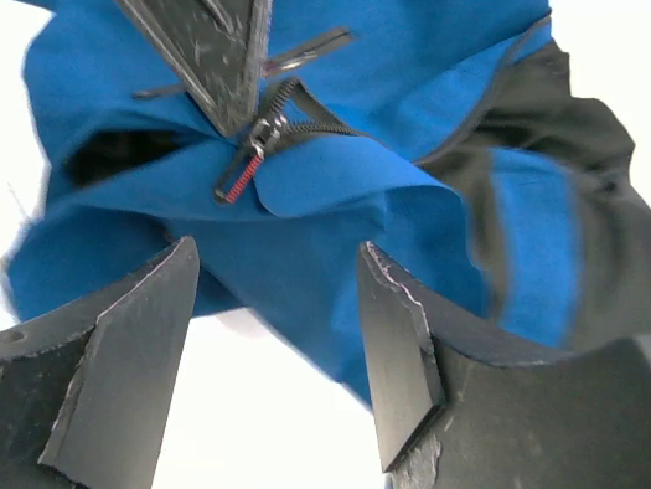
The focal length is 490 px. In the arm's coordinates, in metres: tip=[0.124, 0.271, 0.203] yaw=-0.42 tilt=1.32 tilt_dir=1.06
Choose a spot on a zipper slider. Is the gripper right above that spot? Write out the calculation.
Zipper slider: at (265, 132)
Going straight down, the gripper lands at: (191, 334)
Gap right in the image ~ 0.000 m
Gap up in the image ~ 0.050 m
Image right, in the arm's axes = (cos(yaw), sin(yaw)) = (cos(-0.42), sin(-0.42)) = (0.913, -0.408)
Image up, in the arm's axes = (-sin(yaw), cos(yaw)) = (0.408, 0.913)
Move = gap right * image right + gap up * image up = 0.000 * (0.913, -0.408) + 0.050 * (0.408, 0.913) = (0.020, 0.046) m
New position = tip + move = (0.124, 0.271) + (0.020, 0.046) = (0.144, 0.317) m
Distance to move = sqrt(0.020**2 + 0.046**2) = 0.050 m
Lined up (within 0.02 m)? 0.050 >= 0.02, so no
